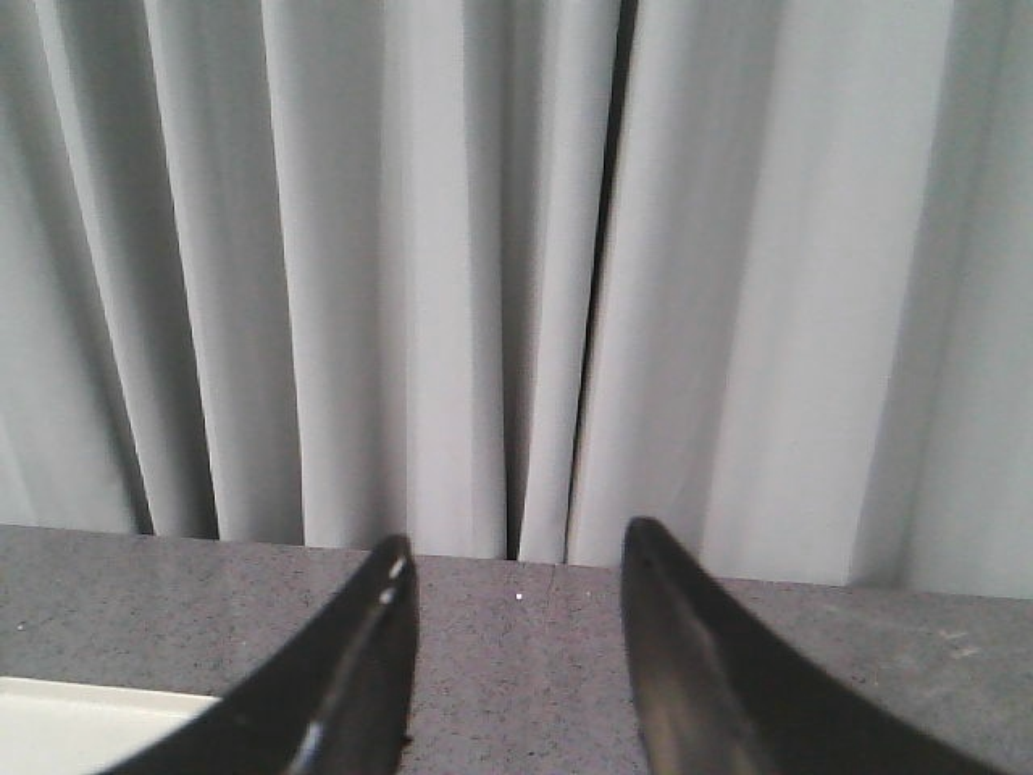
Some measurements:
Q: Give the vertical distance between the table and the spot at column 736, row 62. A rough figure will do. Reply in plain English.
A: The spot at column 736, row 62 is 0.41 meters above the table.
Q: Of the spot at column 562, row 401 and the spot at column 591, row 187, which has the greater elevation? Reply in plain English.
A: Of the spot at column 562, row 401 and the spot at column 591, row 187, the spot at column 591, row 187 is higher.
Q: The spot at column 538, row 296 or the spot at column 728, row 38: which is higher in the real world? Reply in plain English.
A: The one that's higher is the spot at column 728, row 38.
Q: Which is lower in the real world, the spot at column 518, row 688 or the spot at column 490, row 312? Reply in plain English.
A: Of the spot at column 518, row 688 and the spot at column 490, row 312, the spot at column 518, row 688 is lower.
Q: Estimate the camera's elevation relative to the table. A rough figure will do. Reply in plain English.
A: The lens's height over the table is 0.39 meters.
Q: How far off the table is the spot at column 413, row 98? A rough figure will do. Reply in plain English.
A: Measured up from the table, the spot at column 413, row 98 is at 0.38 meters.
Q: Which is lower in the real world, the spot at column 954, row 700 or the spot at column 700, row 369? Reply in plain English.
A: The one that's lower is the spot at column 954, row 700.
